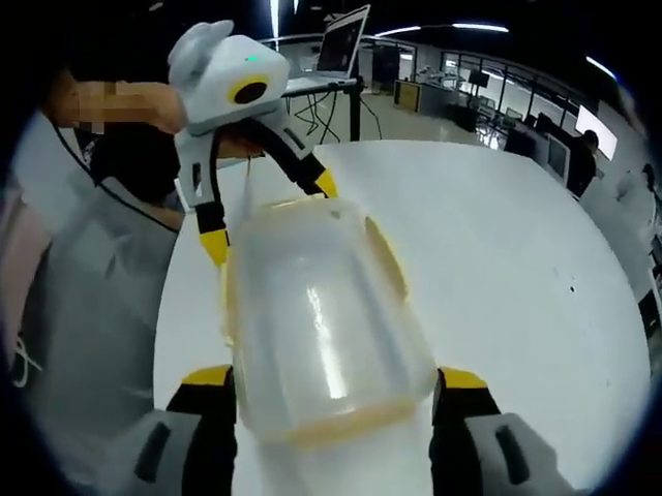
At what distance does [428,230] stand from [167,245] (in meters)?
0.39

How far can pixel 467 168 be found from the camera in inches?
15.65

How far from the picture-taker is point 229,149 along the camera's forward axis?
0.611 feet

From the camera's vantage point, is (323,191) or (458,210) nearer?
(323,191)

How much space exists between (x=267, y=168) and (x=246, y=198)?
0.10 metres

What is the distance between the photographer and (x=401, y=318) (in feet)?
0.63

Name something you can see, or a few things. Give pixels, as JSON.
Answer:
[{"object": "container", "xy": [321, 320]}, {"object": "laptop", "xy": [341, 41]}]

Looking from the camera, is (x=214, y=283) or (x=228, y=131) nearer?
(x=228, y=131)

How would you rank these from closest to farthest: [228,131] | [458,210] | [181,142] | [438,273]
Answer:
1. [181,142]
2. [228,131]
3. [438,273]
4. [458,210]

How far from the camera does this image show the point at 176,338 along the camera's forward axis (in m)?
0.18

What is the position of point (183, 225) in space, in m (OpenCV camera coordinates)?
(-0.250, -0.065, 0.299)

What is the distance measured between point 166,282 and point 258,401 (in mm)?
201

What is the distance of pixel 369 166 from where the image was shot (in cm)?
37.9

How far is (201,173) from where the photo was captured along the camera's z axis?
5.43 inches

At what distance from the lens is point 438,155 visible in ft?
1.42

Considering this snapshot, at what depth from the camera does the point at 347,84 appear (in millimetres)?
392

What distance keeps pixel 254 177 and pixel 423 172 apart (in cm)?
32.7

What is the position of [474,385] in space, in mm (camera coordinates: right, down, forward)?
(65, 56, 72)
